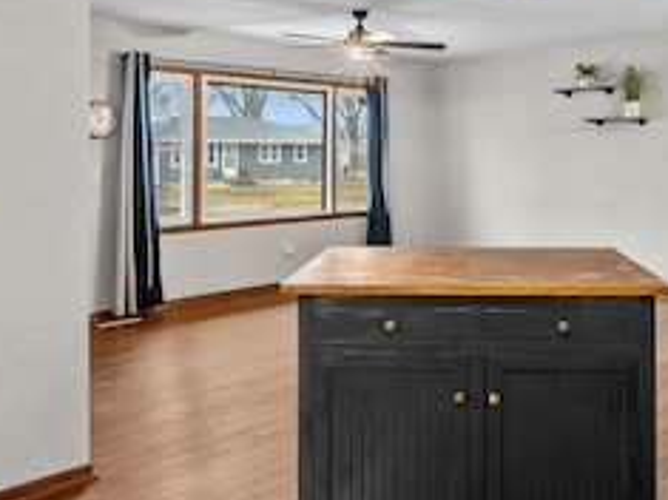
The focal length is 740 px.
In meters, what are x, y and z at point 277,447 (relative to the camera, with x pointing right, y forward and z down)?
(-0.21, 3.53, 0.86)

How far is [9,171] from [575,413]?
2.25 meters

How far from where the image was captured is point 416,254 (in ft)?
9.28

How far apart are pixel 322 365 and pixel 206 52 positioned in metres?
4.64

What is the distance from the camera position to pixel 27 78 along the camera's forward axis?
3.00 meters

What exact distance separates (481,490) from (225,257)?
183 inches

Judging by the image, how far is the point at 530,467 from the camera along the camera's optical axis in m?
2.45

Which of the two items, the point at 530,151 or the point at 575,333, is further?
the point at 530,151

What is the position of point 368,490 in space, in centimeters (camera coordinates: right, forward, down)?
(14, 258, 78)

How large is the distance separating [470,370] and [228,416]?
6.06 ft

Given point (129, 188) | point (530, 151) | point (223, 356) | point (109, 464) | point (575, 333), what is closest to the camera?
point (575, 333)

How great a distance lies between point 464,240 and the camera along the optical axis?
8.05 metres

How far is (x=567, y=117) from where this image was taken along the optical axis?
6.85m

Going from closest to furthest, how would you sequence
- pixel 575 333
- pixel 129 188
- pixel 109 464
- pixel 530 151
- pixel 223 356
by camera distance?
pixel 575 333 < pixel 109 464 < pixel 223 356 < pixel 129 188 < pixel 530 151

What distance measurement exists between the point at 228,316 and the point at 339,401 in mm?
3769

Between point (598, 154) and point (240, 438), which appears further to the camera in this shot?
point (598, 154)

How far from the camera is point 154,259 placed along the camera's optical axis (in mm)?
6258

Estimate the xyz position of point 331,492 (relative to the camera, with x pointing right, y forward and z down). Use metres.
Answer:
(0.02, 2.61, 0.79)

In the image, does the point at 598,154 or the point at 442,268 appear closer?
the point at 442,268

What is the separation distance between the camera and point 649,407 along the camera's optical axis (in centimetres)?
233

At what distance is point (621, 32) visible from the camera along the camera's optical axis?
18.9 ft

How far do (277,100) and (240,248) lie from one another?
145 centimetres

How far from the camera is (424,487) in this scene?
2534 millimetres
